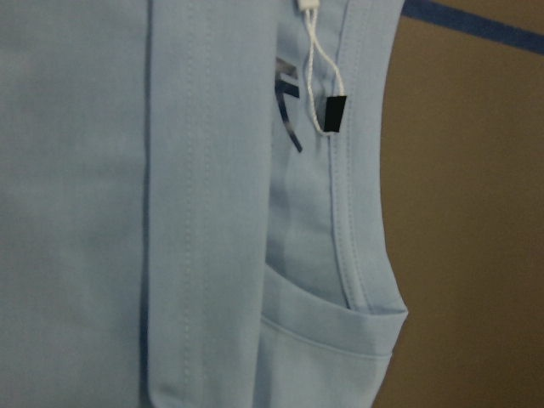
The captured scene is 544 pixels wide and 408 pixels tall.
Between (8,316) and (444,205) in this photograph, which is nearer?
(8,316)

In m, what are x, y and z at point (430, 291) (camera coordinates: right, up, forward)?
(0.071, -0.040, 0.178)

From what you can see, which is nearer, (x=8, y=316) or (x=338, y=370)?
(x=8, y=316)

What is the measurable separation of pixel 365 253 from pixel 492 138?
0.287ft

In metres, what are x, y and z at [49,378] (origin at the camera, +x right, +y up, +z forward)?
(-0.071, -0.056, 0.124)

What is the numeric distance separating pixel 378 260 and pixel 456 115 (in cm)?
7.7

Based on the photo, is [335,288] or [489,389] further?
[489,389]

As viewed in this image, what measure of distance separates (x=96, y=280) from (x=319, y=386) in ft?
0.31

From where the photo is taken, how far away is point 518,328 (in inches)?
7.74

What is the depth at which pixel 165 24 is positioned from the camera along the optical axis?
0.13m

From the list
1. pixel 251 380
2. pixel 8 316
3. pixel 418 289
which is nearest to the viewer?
pixel 8 316

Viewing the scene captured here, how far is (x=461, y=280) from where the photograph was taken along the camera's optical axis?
7.22 inches

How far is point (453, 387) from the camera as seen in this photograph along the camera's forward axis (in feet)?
0.60

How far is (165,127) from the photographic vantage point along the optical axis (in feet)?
0.44

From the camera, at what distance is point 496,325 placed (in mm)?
191

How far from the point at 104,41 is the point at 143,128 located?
30 millimetres

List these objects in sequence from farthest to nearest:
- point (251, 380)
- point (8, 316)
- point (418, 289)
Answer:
point (418, 289) > point (251, 380) > point (8, 316)

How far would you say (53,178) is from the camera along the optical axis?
4.87 inches

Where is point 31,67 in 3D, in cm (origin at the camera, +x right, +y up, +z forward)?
(-7.5, 4.2, 12.1)

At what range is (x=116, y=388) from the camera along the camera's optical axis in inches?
5.13

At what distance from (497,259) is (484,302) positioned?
0.85 inches

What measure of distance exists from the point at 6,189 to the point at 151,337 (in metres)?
0.07

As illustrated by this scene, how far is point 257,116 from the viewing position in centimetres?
14.4
